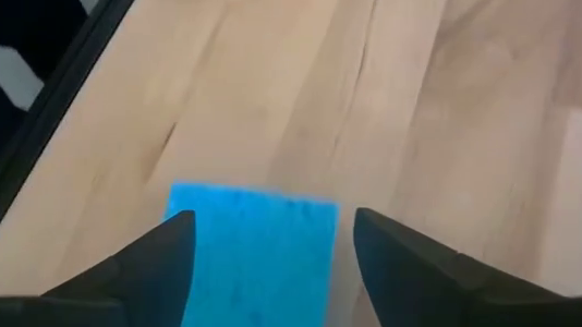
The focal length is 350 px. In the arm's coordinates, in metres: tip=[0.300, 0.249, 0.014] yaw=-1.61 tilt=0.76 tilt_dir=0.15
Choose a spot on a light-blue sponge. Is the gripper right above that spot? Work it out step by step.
Light-blue sponge: pixel (252, 265)
Spot straight below the gripper: (282, 231)
Offset right in the picture ≈ -0.010 m
Offset up in the picture ≈ -0.011 m
Picture right, in the arm's axes = (cos(yaw), sin(yaw)) = (cos(-1.61), sin(-1.61)) = (-0.039, -0.999)
Picture up, in the arm's axes = (-sin(yaw), cos(yaw)) = (0.999, -0.039)
Move = offset right * picture right + offset up * picture up = -0.010 * (-0.039, -0.999) + (-0.011) * (0.999, -0.039) = (-0.011, 0.010) m
Target = tip + move = (0.300, 0.249) + (-0.011, 0.010) = (0.289, 0.259) m
Distance to move = sqrt((-0.011)^2 + 0.010^2) = 0.015 m
Lined up (within 0.02 m)? 0.015 < 0.02, so yes
